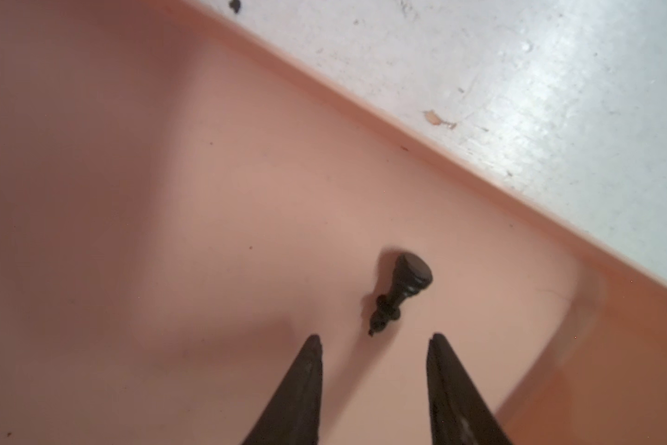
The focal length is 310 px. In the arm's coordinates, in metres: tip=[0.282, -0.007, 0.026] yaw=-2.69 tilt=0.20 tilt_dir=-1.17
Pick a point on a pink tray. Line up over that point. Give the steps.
Pink tray: at (646, 339)
Spot straight below the gripper: (370, 327)
Gap right in the picture ≈ 0.088 m
Gap up in the picture ≈ 0.001 m
Picture right, in the arm's axes = (cos(yaw), sin(yaw)) = (cos(-2.69), sin(-2.69)) = (-0.900, -0.436)
Picture up, in the arm's axes = (-sin(yaw), cos(yaw)) = (0.436, -0.900)
Move = gap right * picture right + gap up * picture up = 0.088 * (-0.900, -0.436) + 0.001 * (0.436, -0.900) = (-0.079, -0.039) m
Goal = tip + move = (0.282, -0.007) + (-0.079, -0.039) = (0.203, -0.046) m
Length of the move = sqrt((-0.079)^2 + (-0.039)^2) = 0.088 m
Lined up before the move (within 0.02 m)? 0.088 >= 0.02, so no
